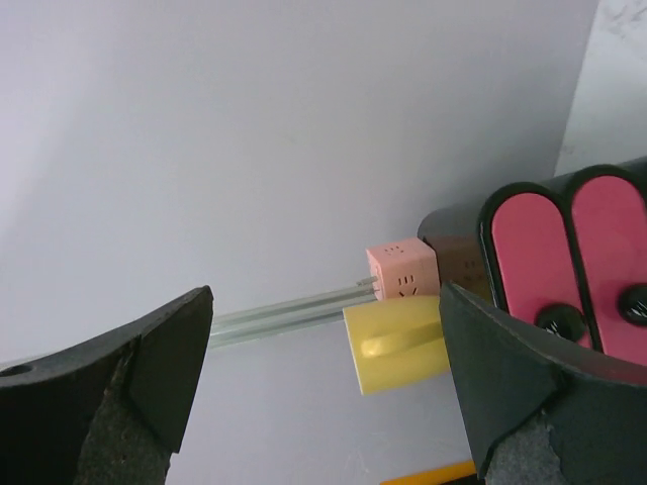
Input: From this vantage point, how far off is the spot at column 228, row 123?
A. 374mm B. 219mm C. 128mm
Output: A
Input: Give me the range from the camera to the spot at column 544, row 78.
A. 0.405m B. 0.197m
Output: A
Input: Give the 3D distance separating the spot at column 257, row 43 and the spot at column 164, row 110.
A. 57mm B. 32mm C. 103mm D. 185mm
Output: C
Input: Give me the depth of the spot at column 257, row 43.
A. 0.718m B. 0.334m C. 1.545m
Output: B
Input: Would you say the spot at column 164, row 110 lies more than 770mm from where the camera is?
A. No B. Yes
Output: A
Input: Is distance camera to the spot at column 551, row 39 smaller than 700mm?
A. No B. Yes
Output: B
